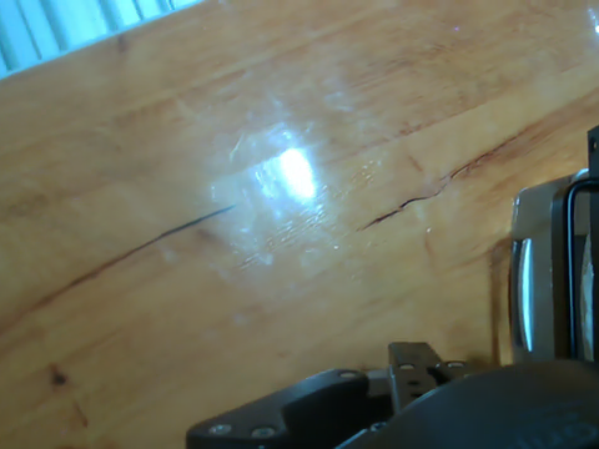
> Pixel column 127, row 358 is less than 0.2 meters from camera, true?
[a] No
[b] Yes
[a]
> How far apart, point to point, are pixel column 127, row 358 and pixel column 452, row 50?
[a] 0.365 meters
[b] 0.178 meters
[c] 0.043 meters
[d] 0.087 meters
[a]
> Distance of pixel column 241, row 270 from the lens?
[a] 0.920 meters
[b] 1.303 meters
[c] 0.459 meters
[d] 0.650 meters
[c]
> What is the distance between pixel column 49, row 220 and pixel column 298, row 104, measured point to point?
[a] 0.396 meters
[b] 0.222 meters
[c] 0.125 meters
[d] 0.070 meters
[b]
